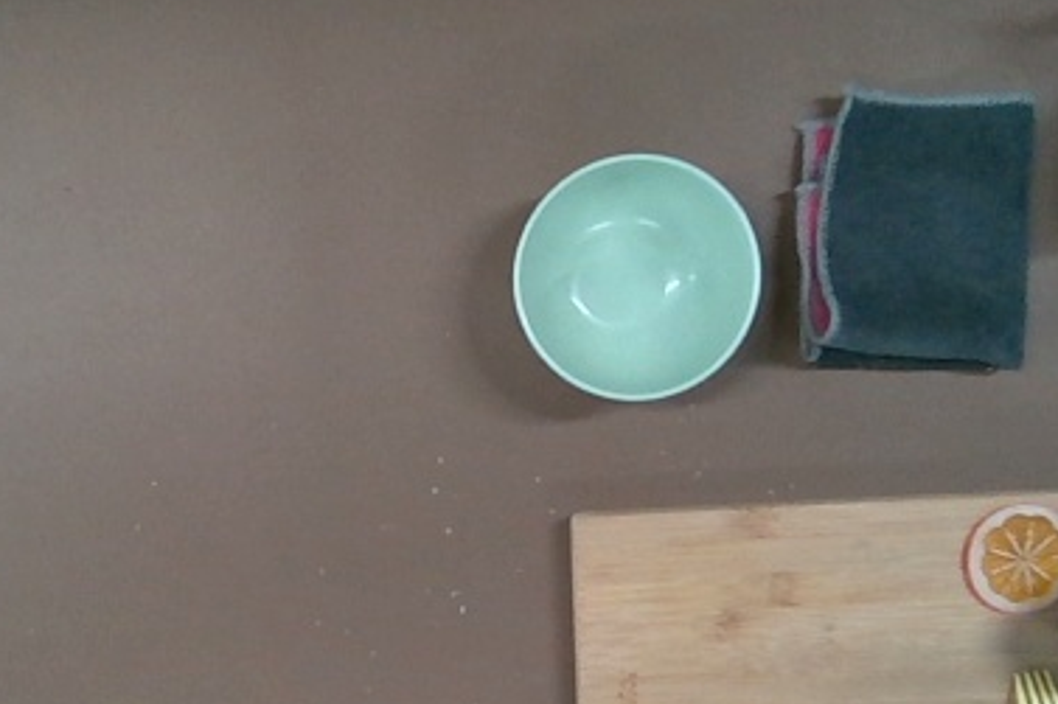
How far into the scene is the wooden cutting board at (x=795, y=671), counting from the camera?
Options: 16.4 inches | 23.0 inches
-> 23.0 inches
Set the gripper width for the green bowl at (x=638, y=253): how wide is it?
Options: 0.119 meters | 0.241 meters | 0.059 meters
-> 0.119 meters
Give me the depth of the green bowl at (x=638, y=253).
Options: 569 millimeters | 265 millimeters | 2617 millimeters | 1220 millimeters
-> 569 millimeters
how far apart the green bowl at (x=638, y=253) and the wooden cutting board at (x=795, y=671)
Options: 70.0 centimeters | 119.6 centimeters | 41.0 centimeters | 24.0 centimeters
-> 24.0 centimeters
